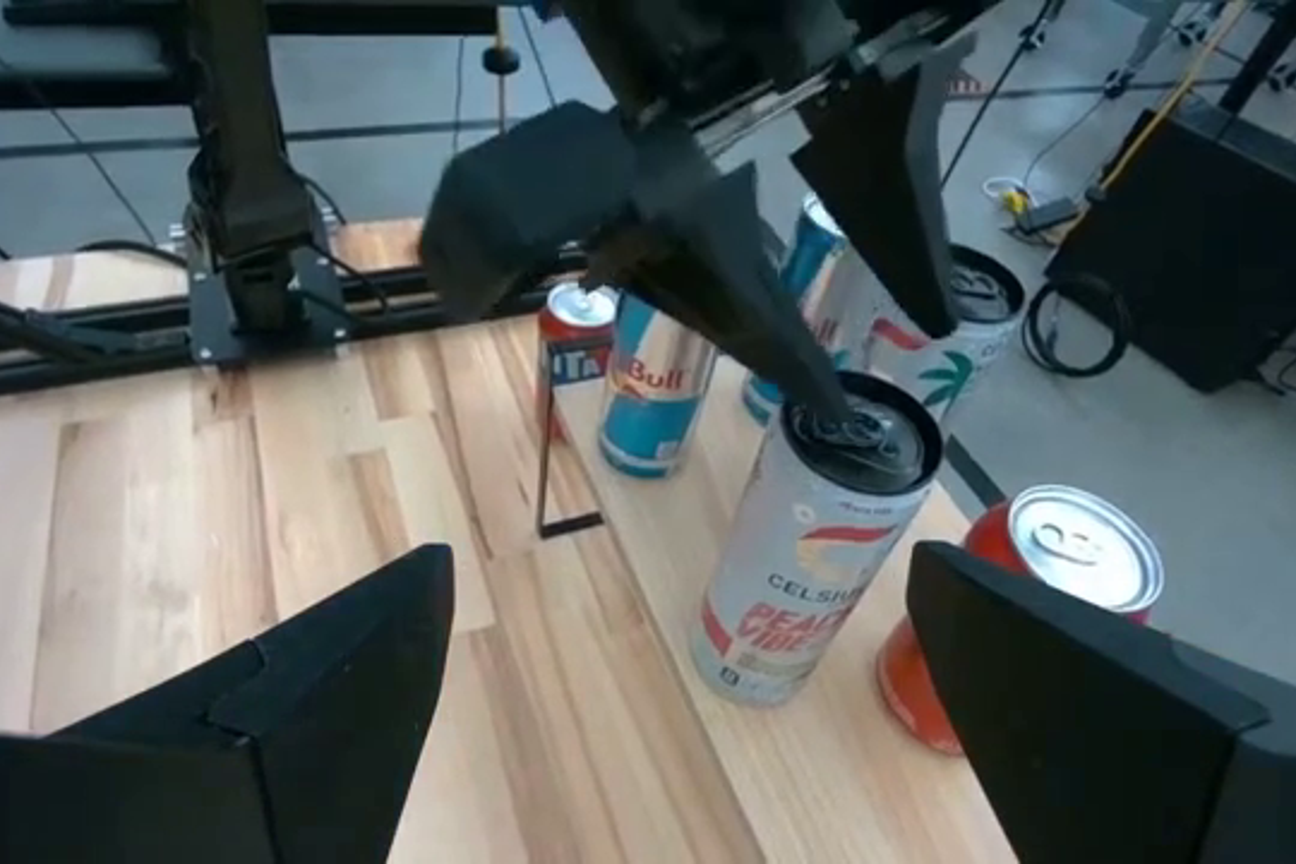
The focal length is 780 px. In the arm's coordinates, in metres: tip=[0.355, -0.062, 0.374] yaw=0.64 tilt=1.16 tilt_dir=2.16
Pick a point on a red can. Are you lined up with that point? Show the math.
Red can: at (1052, 536)
Spot straight below the gripper: below the image
Offset right in the image: about 0.158 m
Offset up in the image: about 0.108 m
Image right, in the arm's axes = (cos(yaw), sin(yaw)) = (cos(0.64), sin(0.64)) = (0.802, 0.597)
Image up, in the arm's axes = (-sin(yaw), cos(yaw)) = (-0.597, 0.802)
Move = offset right * image right + offset up * image up = 0.158 * (0.802, 0.597) + 0.108 * (-0.597, 0.802) = (0.062, 0.181) m
New position = tip + move = (0.355, -0.062) + (0.062, 0.181) = (0.417, 0.119) m
Length of the move = sqrt(0.062^2 + 0.181^2) = 0.191 m
Lined up (within 0.02 m)? 0.191 >= 0.02, so no
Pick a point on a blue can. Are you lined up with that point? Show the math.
Blue can: at (819, 248)
Spot straight below the gripper: below the image
Offset right in the image: about 0.099 m
Offset up in the image: about 0.272 m
Image right, in the arm's axes = (cos(yaw), sin(yaw)) = (cos(0.64), sin(0.64)) = (0.802, 0.597)
Image up, in the arm's axes = (-sin(yaw), cos(yaw)) = (-0.597, 0.802)
Move = offset right * image right + offset up * image up = 0.099 * (0.802, 0.597) + 0.272 * (-0.597, 0.802) = (-0.083, 0.277) m
New position = tip + move = (0.355, -0.062) + (-0.083, 0.277) = (0.272, 0.215) m
Length of the move = sqrt((-0.083)^2 + 0.277^2) = 0.289 m
Lined up (within 0.02 m)? 0.289 >= 0.02, so no
